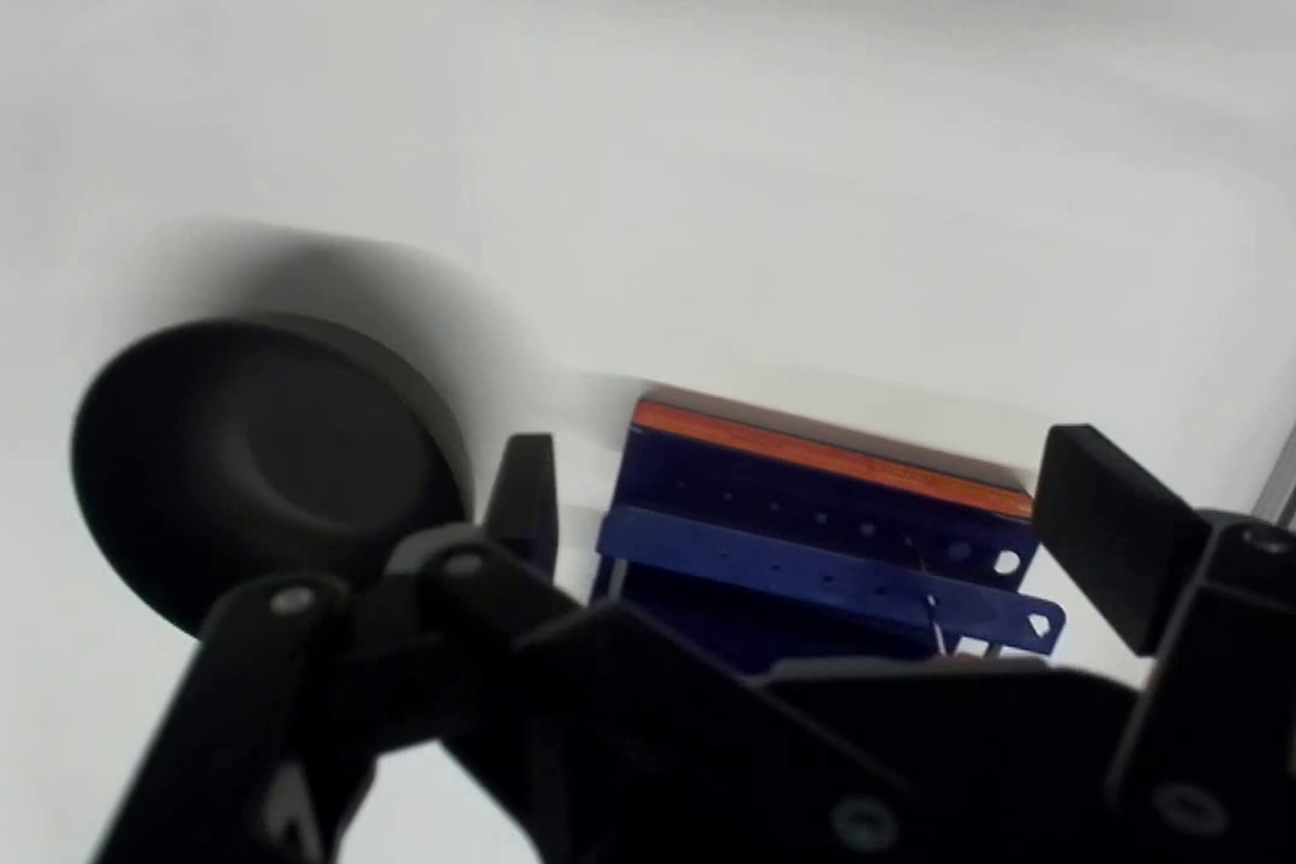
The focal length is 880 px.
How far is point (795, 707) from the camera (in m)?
0.078
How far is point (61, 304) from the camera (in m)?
0.415
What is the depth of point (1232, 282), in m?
0.385
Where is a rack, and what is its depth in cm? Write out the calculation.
Position in the image: (746, 564)
Edge pixels: (608, 514), (1063, 626)
Span in pixels = √((1063 − 608)² + (626 − 514)²) = 469 px
True span ≈ 20.3 cm
Depth = focal length × true span / span in pixels = 880 × 20.3 / 469 = 38.1 cm
